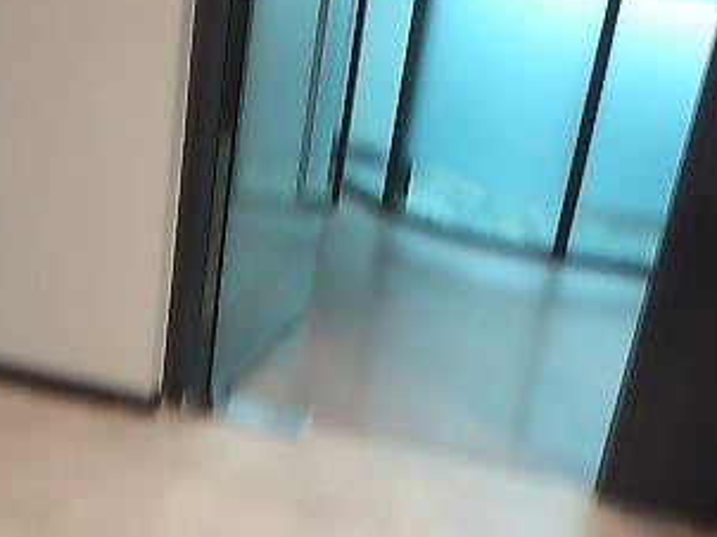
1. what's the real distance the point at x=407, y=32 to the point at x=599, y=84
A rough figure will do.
Roughly 3ft.
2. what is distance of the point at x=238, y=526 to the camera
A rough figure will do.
Roughly 7ft.
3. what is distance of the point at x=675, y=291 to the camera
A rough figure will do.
Roughly 7ft.
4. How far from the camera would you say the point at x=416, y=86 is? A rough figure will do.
Roughly 15ft.
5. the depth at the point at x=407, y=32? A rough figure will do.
Roughly 15ft.
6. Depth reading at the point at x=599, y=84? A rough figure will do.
Roughly 13ft.
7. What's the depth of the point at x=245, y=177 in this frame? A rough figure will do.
Roughly 8ft.
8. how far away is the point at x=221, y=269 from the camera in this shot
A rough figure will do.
Roughly 8ft.
